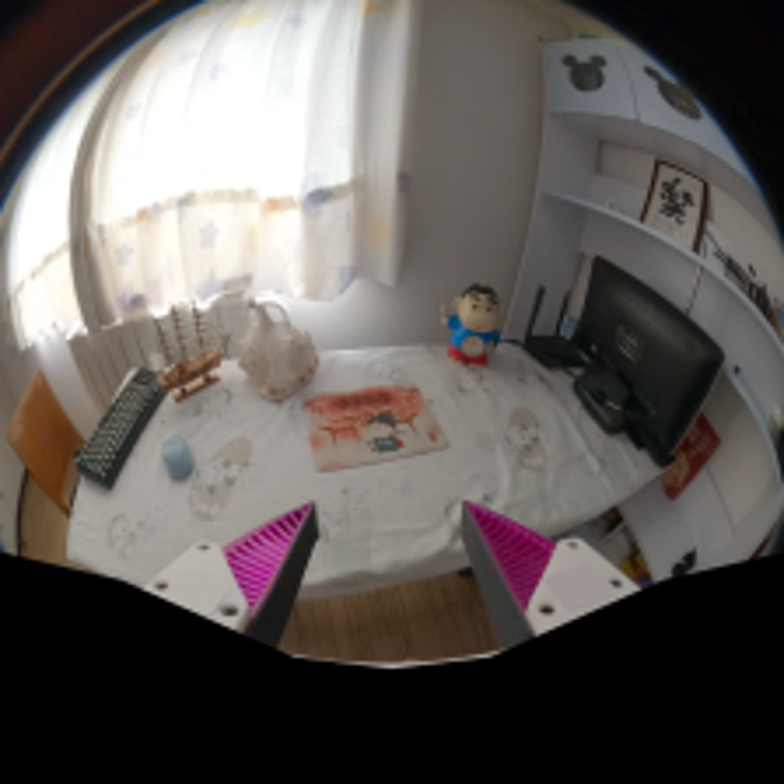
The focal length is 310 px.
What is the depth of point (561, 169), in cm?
71.5
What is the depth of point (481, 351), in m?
0.784
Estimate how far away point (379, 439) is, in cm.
59.1
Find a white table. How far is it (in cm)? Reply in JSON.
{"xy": [386, 502], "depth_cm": 48.6}
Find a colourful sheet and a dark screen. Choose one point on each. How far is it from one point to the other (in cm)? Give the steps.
Colourful sheet: at (372, 425), depth ~ 61.7 cm
Dark screen: at (649, 344), depth ~ 52.9 cm
Difference in the image plane ~ 68.1 cm
Depth difference = 61.7 - 52.9 = 8.8 cm
Total distance = sqrt(difference in the image plane**2 + depth difference**2) = sqrt(68.1**2 + 8.8**2) = 68.7 cm
